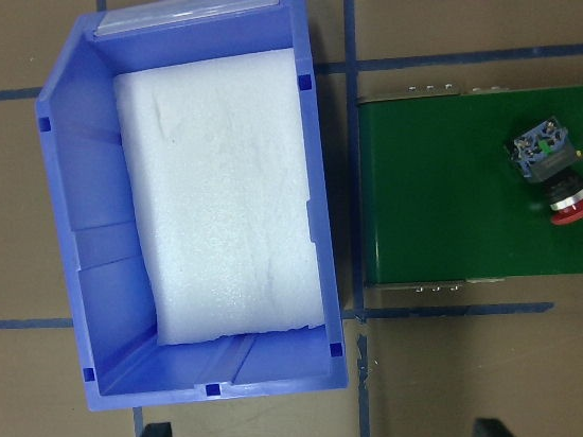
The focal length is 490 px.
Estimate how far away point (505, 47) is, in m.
0.450
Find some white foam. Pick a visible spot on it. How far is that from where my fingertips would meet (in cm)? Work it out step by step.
Where the fingertips would meet: pixel (318, 432), depth ≈ 16.0 cm
White foam: pixel (212, 135), depth ≈ 45.2 cm
Ahead = object depth − fingertip depth = 45.2 − 16.0 = 29.2 cm
Right of the fingertips ≈ -7.5 cm
Down from the fingertips ≈ -16.9 cm
Distance = √(ahead² + right² + down²) = √(29.2² + (-7.5)² + (-16.9)²) = 34.6 cm
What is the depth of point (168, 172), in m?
0.460
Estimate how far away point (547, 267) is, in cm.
39.9
